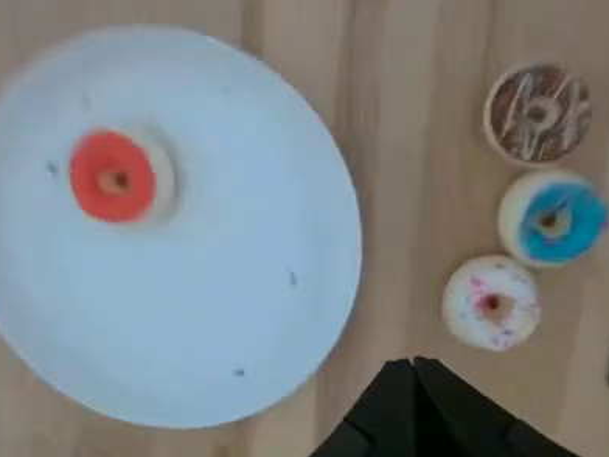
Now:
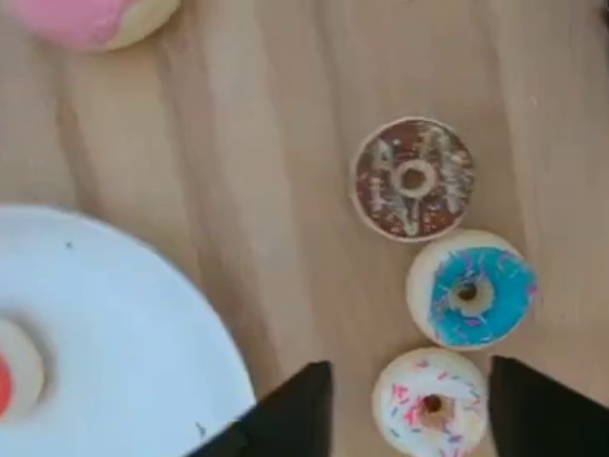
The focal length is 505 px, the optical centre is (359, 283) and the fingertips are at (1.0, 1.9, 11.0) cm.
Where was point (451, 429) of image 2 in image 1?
[505, 324]
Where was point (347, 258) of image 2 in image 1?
[459, 165]
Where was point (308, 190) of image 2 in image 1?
[446, 98]
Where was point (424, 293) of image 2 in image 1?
[519, 210]
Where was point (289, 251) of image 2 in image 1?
[413, 145]
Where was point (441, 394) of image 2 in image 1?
[505, 295]
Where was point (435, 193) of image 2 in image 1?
[556, 129]
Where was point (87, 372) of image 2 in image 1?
[210, 201]
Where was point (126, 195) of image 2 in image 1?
[285, 58]
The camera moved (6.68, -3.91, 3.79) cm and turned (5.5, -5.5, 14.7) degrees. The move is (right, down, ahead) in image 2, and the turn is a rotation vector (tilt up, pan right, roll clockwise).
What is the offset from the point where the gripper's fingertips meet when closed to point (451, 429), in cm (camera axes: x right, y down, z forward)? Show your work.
Match in image 1: (505, 324)
Lens distortion: small
With the camera's turn undone = (505, 324) rotated by (-5.5, 5.5, -14.7) degrees = (573, 328)
Shift in x = 573 - 451 = 122 px
Pixels from centre = 573 - 359 = 214 px
Depth = (focal length × move right - pixels from centre × move ahead) / shift = (505 × 6.68 - 214 × 3.79) / 122 = (3373.4 - 811.06) / 122 = 2562.34 / 122 = 21.0 cm
Right of the camera = (x - centre x) × depth / focal length = (451 - 359) × 21.0 / 505 = 3.8 cm
Down from the camera = (y - centre y) × depth / focal length = (429 - 283) × 21.0 / 505 = 6.1 cm
From the fingertips = (right, down, depth) - fingertips = (3.8, 6.1, 21.0) - (1.0, 1.9, 11.0) = (2.8, 4.2, 10.0) cm
Between the fingers? no
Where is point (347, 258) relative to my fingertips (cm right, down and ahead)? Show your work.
Match in image 1: (459, 165)
Lens distortion: small
With the camera's turn undone = (459, 165) rotated by (-5.5, 5.5, -14.7) degrees = (480, 185)
Shift in x = 480 - 347 = 133 px
Pixels from centre = 480 - 359 = 121 px
Depth = (focal length × move right - pixels from centre × move ahead) / shift = (505 × 6.68 - 121 × 3.79) / 133 = (3373.4 - 458.59) / 133 = 2914.81 / 133 = 21.9 cm
Right of the camera = (x - centre x) × depth / focal length = (347 - 359) × 21.9 / 505 = -0.5 cm
Down from the camera = (y - centre y) × depth / focal length = (258 - 283) × 21.9 / 505 = -1.1 cm
From the fingertips = (right, down, depth) - fingertips = (-0.5, -1.1, 21.9) - (1.0, 1.9, 11.0) = (-1.5, -3.0, 10.9) cm
Between the fingers? no
